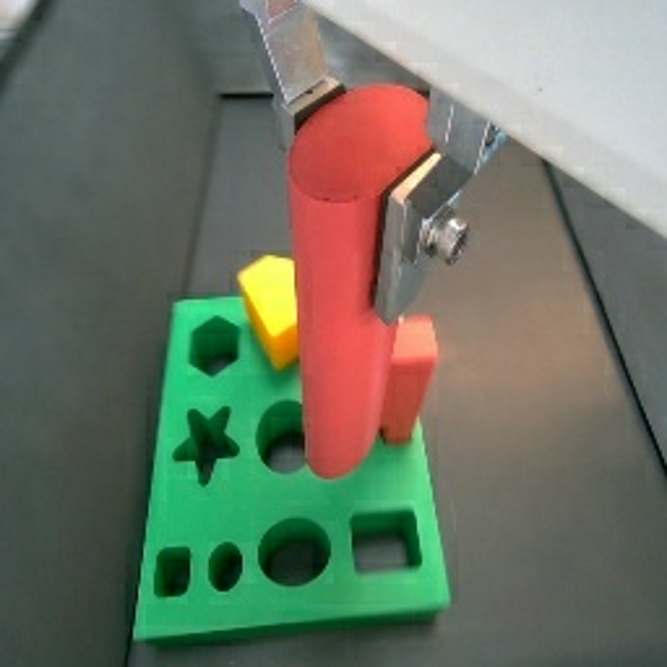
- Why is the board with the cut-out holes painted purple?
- It isn't purple; it's green.
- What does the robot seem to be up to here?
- It seems to be fitting a peg into a matching hole in a shape-sorting board.
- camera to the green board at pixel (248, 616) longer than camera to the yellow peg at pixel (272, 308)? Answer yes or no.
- No
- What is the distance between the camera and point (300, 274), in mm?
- About 148 mm
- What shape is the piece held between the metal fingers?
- It is a long cylinder with a round, flat end.
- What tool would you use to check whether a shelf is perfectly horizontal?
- A spirit level.
